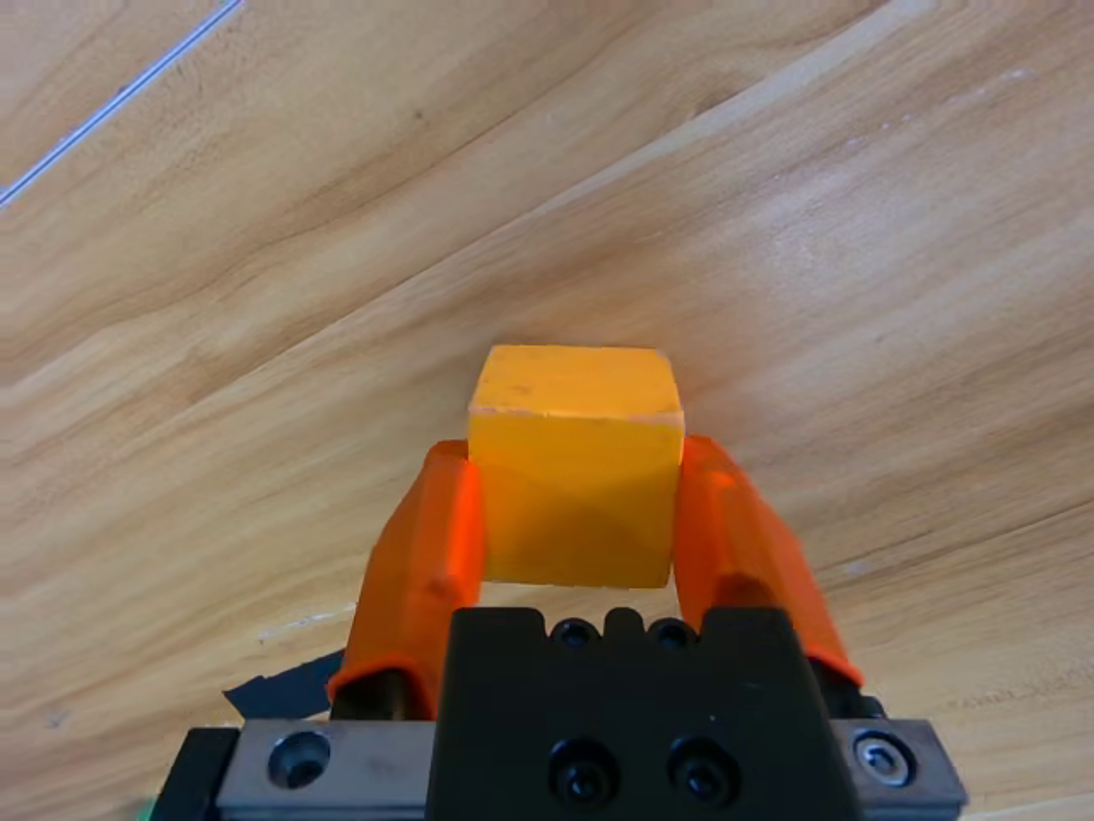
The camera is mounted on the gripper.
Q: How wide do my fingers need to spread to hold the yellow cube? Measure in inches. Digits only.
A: 1.5
